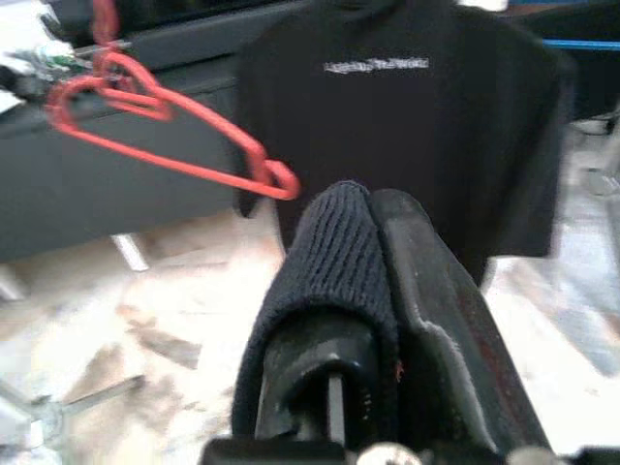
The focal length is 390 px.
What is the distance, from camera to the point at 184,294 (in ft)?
3.814

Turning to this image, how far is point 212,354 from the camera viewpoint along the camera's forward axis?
99.5 cm

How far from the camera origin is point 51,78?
3.254ft

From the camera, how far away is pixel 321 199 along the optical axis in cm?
8.2

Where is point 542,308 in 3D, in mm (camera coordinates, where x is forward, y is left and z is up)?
(951, -563, -196)

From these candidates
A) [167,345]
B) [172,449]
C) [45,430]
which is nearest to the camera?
[45,430]

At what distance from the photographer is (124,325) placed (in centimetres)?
110.6

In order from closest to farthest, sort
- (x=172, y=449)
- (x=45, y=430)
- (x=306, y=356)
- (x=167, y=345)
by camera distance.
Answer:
(x=306, y=356)
(x=45, y=430)
(x=172, y=449)
(x=167, y=345)

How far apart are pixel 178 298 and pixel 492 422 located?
117.3cm

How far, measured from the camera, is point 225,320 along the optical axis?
3.499ft

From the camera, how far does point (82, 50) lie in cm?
100.5

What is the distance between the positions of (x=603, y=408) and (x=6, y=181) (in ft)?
4.457

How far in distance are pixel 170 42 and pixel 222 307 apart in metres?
0.690

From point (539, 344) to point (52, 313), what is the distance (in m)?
1.334

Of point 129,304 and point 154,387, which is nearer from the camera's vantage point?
point 154,387

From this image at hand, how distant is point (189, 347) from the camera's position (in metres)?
1.020

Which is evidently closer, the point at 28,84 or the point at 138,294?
the point at 28,84

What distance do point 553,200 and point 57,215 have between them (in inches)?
41.22

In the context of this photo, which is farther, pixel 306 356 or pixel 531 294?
pixel 531 294

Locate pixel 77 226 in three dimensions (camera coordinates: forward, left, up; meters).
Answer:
(1.004, 0.601, 0.004)

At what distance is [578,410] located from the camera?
78.1cm

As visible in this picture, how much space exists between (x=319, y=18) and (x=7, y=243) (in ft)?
3.257

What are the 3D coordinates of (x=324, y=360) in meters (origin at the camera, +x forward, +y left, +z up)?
(0.074, -0.002, -0.025)
